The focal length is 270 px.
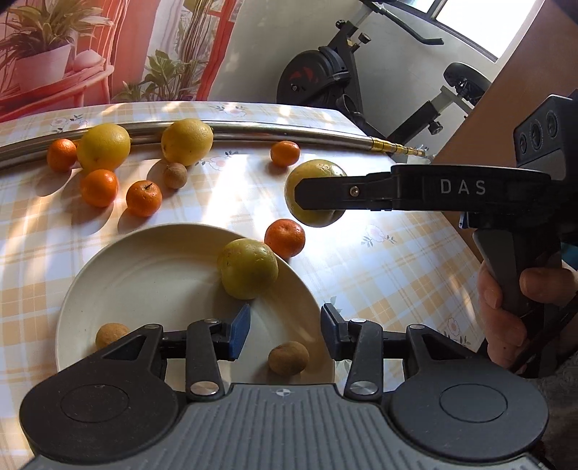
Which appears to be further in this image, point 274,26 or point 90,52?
point 274,26

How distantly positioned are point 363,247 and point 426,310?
0.113 metres

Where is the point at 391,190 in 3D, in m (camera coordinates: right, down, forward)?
(0.047, -0.024, 0.111)

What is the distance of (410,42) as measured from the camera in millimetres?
942

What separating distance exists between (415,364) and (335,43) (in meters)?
1.342

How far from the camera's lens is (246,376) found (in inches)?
6.94

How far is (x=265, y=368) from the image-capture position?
18.6 cm

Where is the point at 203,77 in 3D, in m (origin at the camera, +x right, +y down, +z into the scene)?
(-0.297, -0.615, 0.828)

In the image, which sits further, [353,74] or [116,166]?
[353,74]

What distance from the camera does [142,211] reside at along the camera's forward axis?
21.7cm

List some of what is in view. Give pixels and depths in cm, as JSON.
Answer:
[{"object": "cream plate", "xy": [145, 275], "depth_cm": 18.9}, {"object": "tangerine", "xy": [284, 238], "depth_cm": 24.2}, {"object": "checked tablecloth", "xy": [379, 275], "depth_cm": 29.9}, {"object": "yellow-green fruit", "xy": [249, 268], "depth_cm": 18.8}, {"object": "metal rod", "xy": [253, 129], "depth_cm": 35.2}, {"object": "small brown fruit", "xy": [288, 359], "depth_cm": 17.5}]

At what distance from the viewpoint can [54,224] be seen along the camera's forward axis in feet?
0.594

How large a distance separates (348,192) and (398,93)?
1313mm

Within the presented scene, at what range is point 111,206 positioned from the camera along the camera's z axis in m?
0.220

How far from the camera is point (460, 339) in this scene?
28.6 centimetres

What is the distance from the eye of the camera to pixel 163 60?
24.34 inches

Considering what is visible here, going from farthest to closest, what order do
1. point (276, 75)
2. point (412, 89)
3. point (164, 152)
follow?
point (276, 75)
point (412, 89)
point (164, 152)

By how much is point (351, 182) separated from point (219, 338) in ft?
0.322
